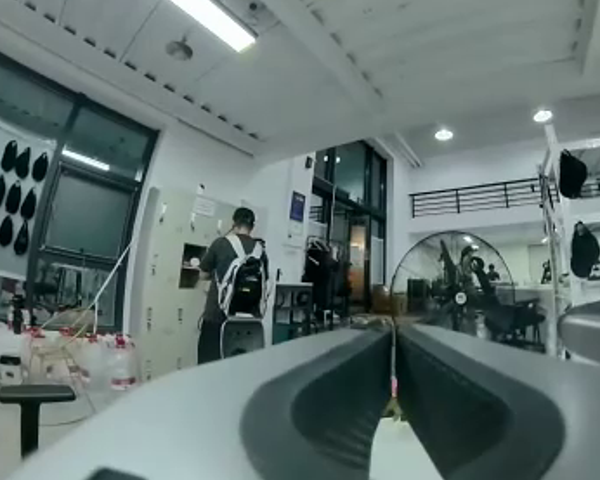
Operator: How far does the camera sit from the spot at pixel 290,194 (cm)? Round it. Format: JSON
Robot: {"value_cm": 410}
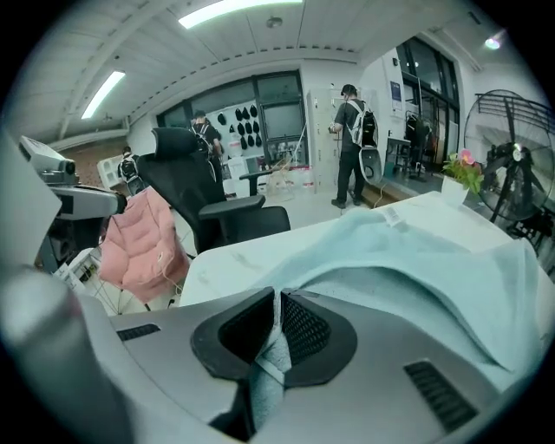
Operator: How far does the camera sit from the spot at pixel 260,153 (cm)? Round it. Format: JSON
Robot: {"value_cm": 271}
